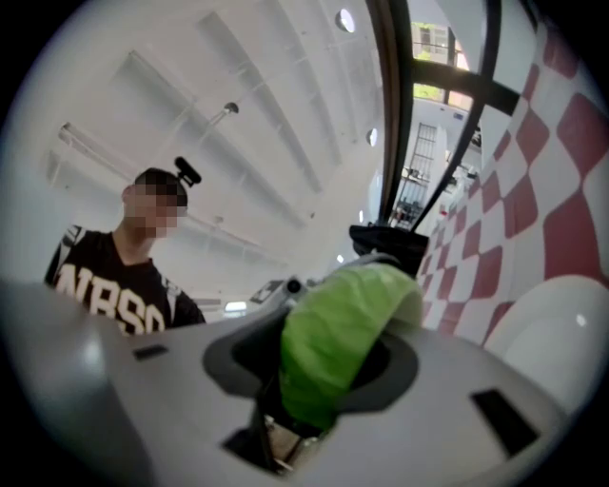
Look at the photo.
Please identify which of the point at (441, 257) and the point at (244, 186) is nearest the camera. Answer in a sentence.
Of the point at (441, 257) and the point at (244, 186), the one in front from the camera's view is the point at (441, 257).
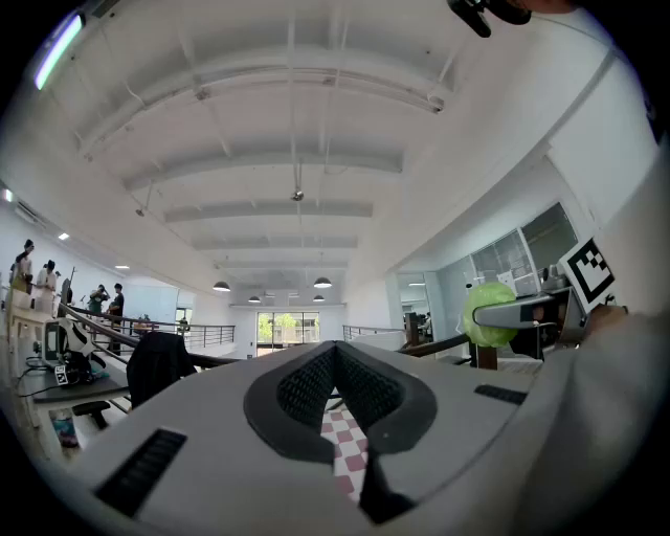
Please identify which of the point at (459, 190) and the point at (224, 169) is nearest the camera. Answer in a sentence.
Of the point at (459, 190) and the point at (224, 169), the one in front from the camera's view is the point at (459, 190).
